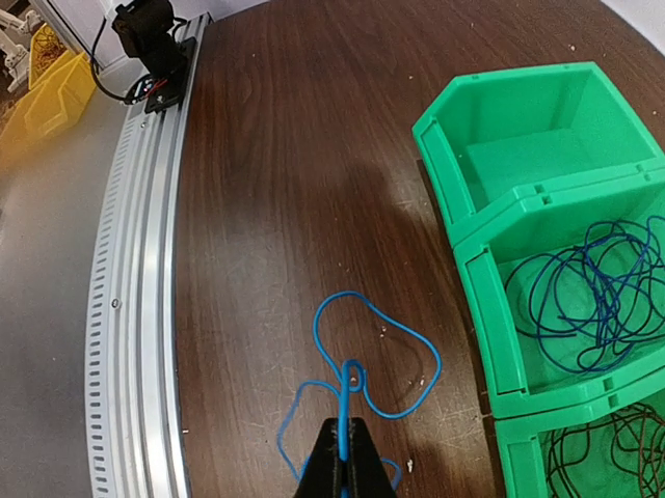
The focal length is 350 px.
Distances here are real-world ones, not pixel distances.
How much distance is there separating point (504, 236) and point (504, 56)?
285 millimetres

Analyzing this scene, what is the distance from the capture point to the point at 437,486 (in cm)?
19.8

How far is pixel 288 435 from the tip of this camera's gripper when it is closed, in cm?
17.2

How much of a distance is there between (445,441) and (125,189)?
445 mm

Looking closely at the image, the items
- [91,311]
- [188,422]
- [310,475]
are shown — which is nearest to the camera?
[310,475]

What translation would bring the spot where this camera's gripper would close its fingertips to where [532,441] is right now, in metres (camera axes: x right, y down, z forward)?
(0.110, 0.057, 0.067)

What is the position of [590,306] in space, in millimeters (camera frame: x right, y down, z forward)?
(194, 46, 220)

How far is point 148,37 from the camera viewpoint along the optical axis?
1.282ft

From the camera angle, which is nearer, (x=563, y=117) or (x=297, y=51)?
(x=563, y=117)

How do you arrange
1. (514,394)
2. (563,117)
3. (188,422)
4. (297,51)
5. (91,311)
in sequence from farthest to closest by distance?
1. (297,51)
2. (91,311)
3. (563,117)
4. (188,422)
5. (514,394)

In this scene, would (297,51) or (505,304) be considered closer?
(505,304)

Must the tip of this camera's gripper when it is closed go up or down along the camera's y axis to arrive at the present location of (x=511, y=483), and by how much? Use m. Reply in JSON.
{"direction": "down", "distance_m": 0.088}

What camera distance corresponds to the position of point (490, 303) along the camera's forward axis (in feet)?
0.677

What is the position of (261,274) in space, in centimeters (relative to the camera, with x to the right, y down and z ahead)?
(-6.6, 2.4, 29.9)

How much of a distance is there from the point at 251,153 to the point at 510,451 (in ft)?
1.171

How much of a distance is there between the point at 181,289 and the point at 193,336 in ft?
0.163

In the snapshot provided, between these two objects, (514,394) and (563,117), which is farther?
(563,117)

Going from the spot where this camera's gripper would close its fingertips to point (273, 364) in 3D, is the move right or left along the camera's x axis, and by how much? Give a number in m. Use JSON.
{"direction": "left", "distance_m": 0.051}

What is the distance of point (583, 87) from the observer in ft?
0.794

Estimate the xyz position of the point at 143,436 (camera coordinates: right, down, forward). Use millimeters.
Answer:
(-176, 172, 254)

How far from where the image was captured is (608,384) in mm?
137

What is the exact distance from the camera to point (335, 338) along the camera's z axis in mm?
261

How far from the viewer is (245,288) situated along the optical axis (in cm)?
29.6

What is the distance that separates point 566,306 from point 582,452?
0.112 metres

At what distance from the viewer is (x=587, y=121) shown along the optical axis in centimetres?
25.7

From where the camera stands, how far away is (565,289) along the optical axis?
0.231m

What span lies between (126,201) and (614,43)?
700 mm
